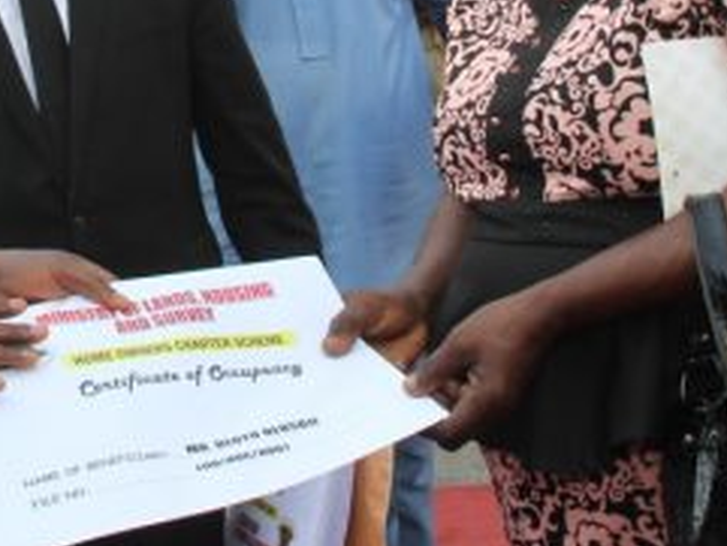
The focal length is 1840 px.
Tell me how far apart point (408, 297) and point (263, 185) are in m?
0.67

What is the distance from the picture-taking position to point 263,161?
2.95 meters

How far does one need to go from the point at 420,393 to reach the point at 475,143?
0.97ft

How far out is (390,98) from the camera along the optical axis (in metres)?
3.72

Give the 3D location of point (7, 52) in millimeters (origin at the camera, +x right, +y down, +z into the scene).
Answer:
(-531, -328, 2708)

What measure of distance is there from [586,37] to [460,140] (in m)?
0.25

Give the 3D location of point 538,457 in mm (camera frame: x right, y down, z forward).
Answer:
(187, 199, 2075)

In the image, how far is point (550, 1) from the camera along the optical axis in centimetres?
211

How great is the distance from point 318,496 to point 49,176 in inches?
23.9

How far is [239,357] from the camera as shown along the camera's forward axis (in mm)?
2153

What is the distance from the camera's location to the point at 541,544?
2.16 metres

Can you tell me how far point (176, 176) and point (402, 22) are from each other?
1.10 metres

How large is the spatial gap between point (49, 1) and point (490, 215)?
901 mm

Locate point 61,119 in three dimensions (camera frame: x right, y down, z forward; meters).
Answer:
(-0.45, -0.23, 2.71)

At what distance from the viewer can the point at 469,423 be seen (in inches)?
80.3

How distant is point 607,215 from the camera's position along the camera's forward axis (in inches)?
80.1

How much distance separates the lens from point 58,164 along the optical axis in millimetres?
2695

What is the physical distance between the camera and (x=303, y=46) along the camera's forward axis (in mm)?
3645
